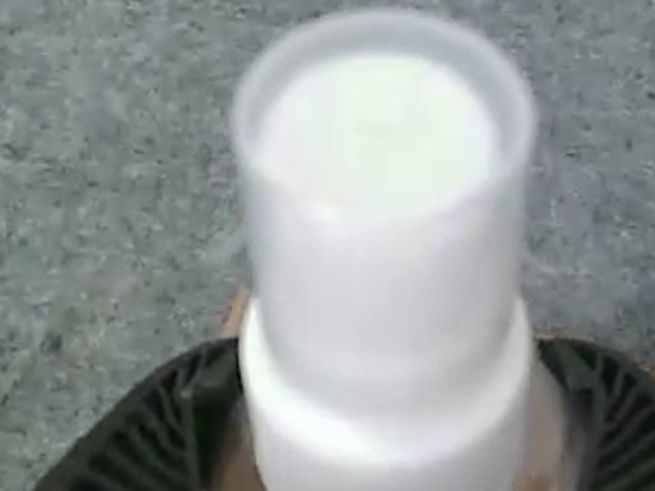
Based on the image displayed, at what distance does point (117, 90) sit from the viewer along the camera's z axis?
25.9 cm

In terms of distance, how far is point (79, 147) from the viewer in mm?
251

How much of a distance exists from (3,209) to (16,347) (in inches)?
1.39

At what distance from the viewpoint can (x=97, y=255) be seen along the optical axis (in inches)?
9.38

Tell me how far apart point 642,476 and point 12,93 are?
20.8 cm

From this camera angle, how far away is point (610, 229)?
23.8 centimetres

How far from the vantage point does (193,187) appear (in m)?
0.24

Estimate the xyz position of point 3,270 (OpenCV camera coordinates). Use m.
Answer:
(-0.074, 0.005, 0.239)

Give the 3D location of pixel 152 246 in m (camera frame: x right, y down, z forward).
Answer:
(-0.040, 0.000, 0.237)

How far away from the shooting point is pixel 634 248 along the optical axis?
0.23 meters

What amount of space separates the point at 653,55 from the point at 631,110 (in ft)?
0.07

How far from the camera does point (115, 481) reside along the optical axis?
3.92 inches

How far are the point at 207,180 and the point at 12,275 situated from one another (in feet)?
0.16

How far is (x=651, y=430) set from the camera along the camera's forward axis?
0.10 m

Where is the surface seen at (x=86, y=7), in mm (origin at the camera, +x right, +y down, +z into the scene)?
(-66, -66, 277)

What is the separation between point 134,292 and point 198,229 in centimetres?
2.0

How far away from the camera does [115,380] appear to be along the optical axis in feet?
0.74
